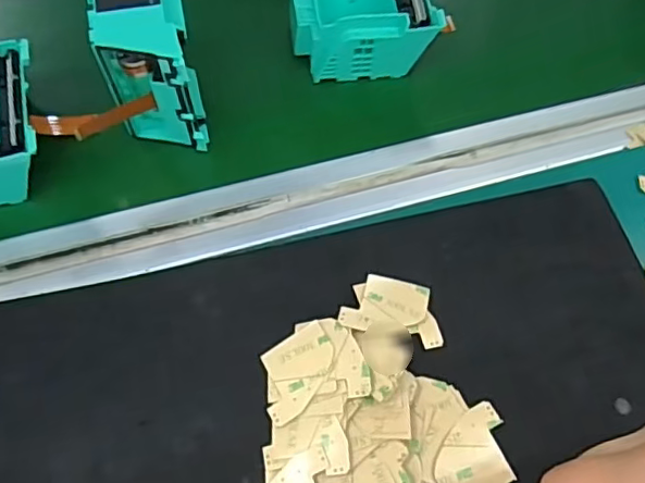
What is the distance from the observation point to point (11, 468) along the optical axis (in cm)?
25.9

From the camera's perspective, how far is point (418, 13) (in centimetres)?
34.5

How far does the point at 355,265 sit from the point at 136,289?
0.101 meters

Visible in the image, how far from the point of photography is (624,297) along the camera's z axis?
29.4cm

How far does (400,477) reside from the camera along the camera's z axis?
9.86 inches

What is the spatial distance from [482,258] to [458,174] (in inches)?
2.13

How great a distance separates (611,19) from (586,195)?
0.161 m

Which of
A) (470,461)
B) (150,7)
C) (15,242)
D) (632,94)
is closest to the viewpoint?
(470,461)

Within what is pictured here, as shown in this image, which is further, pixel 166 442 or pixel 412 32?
pixel 412 32

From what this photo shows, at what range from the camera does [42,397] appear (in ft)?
0.891

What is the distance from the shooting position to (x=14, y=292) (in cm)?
29.2

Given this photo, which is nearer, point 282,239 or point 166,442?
point 166,442

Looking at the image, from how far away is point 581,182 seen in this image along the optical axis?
1.056 feet

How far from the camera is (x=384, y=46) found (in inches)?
13.53

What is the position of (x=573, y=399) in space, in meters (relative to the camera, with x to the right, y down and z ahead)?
(0.111, 0.070, 0.274)

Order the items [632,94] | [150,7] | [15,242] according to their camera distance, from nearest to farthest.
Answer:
[150,7] → [15,242] → [632,94]

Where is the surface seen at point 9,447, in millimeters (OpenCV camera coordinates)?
(-128, 84, 263)

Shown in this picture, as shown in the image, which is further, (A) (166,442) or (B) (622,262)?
(B) (622,262)

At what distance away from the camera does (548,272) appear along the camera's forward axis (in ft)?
0.975

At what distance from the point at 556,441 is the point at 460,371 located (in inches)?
1.90

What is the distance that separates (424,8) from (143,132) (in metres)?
0.170

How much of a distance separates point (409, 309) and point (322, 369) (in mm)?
49

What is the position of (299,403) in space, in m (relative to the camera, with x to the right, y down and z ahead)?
(-0.009, 0.067, 0.264)
